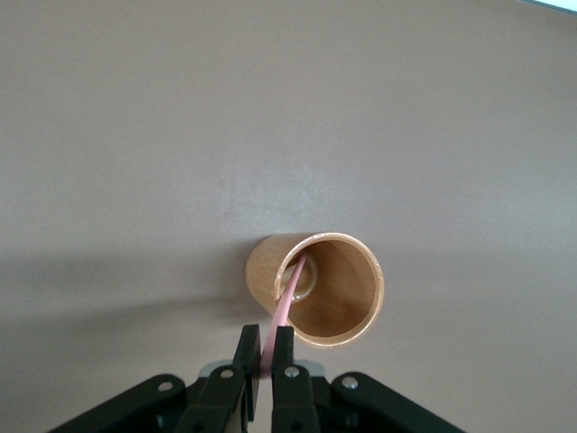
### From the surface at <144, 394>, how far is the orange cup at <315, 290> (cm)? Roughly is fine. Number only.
25

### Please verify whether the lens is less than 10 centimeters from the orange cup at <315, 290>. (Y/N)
N

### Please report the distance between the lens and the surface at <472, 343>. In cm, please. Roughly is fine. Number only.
41

